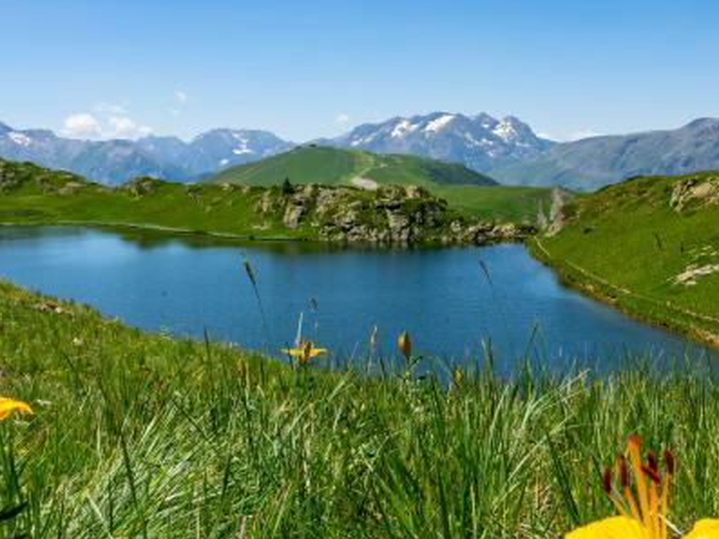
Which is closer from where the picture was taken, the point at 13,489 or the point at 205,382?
the point at 13,489

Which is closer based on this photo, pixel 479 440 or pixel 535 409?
pixel 479 440

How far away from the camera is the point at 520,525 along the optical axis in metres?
3.13

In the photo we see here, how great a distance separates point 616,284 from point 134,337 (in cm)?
6586

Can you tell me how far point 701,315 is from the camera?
6252cm

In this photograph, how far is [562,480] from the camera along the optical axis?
109 inches

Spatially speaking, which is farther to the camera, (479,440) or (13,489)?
(479,440)

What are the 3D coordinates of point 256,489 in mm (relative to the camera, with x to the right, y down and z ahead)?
(-461, 985, 3296)

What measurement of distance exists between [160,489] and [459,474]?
1.37 meters

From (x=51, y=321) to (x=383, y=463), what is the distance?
20.5 meters

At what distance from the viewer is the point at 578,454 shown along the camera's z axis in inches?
167

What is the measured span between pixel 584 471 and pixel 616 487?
0.16 meters

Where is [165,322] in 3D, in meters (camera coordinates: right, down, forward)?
(-16.47, 4.58, 63.39)

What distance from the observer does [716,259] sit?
72.8 meters

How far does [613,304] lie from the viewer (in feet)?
236

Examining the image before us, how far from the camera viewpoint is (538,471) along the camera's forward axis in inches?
162

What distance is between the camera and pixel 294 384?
15.2 feet

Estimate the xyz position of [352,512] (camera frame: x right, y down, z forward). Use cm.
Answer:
(-3, 108, 326)

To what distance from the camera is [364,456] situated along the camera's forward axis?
12.6ft

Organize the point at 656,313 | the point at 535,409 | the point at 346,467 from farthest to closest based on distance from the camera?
the point at 656,313, the point at 535,409, the point at 346,467

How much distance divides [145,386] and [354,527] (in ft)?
14.5

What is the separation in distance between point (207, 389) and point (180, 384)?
0.43 metres

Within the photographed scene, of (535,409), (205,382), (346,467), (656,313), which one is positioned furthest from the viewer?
(656,313)
